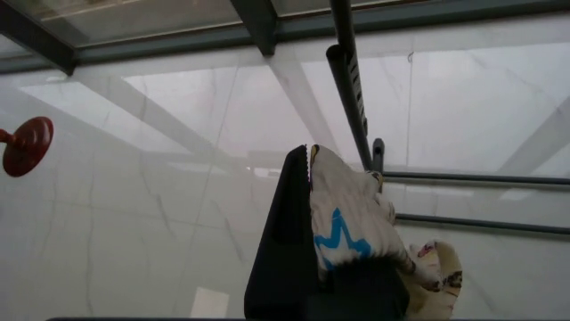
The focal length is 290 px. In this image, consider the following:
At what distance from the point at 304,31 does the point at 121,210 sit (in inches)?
47.70

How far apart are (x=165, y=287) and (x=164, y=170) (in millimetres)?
522

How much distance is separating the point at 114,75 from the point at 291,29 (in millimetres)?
1149

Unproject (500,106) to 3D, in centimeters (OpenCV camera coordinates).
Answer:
(75.2, -18.7, 98.1)

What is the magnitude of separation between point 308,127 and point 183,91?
2.412 feet

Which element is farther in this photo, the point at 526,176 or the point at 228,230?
the point at 228,230

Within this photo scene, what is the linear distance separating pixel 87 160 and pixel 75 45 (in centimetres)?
83.8

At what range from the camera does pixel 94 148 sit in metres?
1.602

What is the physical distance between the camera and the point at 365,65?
120.3 centimetres

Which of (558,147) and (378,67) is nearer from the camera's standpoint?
(558,147)

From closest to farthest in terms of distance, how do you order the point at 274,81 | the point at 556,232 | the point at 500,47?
1. the point at 556,232
2. the point at 500,47
3. the point at 274,81

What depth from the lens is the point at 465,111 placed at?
3.337ft

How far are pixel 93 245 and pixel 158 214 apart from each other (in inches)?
15.11

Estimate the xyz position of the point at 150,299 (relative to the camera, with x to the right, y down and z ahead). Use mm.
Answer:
(-541, 567, 1183)

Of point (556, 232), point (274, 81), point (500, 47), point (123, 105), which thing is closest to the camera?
point (556, 232)

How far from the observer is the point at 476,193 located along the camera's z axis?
0.920m

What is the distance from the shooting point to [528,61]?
0.998m

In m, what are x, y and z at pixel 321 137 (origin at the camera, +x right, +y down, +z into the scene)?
(0.158, -0.094, 1.166)

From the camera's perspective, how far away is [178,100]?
4.968ft

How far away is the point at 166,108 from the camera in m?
1.523

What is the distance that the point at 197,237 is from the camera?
120.7 centimetres

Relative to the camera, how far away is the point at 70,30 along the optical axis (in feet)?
5.670
